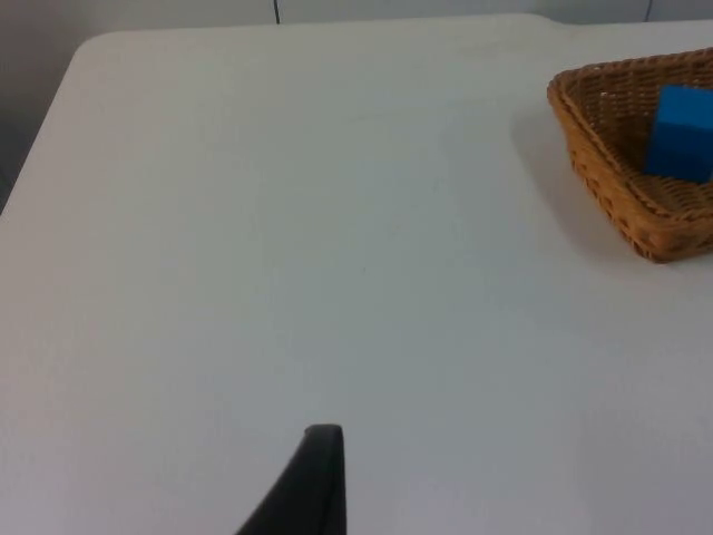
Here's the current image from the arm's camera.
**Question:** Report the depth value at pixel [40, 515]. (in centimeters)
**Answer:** 40.1cm.

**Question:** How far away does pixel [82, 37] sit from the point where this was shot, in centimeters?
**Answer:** 76.2cm.

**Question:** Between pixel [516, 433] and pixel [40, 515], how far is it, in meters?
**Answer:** 0.287m.

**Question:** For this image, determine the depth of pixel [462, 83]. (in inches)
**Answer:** 26.5in.

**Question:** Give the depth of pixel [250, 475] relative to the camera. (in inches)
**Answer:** 16.3in.

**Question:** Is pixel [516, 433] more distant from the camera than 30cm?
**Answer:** Yes.

